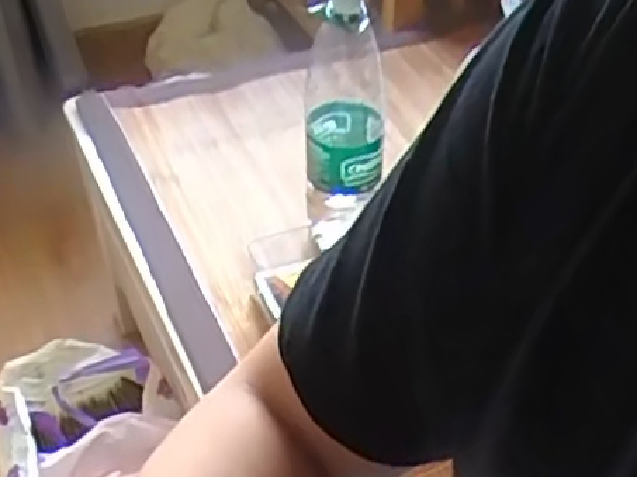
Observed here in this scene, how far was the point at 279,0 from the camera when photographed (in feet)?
5.798

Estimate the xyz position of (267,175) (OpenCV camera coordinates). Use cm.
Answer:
(-7.2, -9.0, 125.5)

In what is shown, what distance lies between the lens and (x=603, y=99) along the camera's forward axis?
0.876ft

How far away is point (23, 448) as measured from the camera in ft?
3.441

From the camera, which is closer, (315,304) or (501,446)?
(501,446)

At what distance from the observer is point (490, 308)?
30.9cm

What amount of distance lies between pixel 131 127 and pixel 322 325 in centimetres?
86.9

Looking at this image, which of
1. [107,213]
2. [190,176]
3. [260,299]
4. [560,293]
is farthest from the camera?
[107,213]

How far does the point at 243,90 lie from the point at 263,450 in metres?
0.901

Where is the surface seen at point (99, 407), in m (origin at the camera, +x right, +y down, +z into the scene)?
(-0.310, 0.239, 1.255)

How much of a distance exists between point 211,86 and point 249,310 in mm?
448

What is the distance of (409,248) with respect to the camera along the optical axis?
13.36 inches

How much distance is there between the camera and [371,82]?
35.77 inches

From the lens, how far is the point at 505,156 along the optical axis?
293mm

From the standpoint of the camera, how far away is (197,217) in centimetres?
114.7

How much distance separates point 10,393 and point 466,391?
918 mm

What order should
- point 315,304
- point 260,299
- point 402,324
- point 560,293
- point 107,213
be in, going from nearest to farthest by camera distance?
point 560,293 → point 402,324 → point 315,304 → point 260,299 → point 107,213

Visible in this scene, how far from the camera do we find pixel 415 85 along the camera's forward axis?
1.288 metres

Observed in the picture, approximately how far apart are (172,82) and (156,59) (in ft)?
2.002

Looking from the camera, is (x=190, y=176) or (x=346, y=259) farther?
(x=190, y=176)

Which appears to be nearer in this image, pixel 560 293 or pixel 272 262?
pixel 560 293

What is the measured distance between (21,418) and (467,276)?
88.6cm

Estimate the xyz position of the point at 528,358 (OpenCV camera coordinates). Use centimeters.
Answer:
(6.8, 3.9, 28.2)
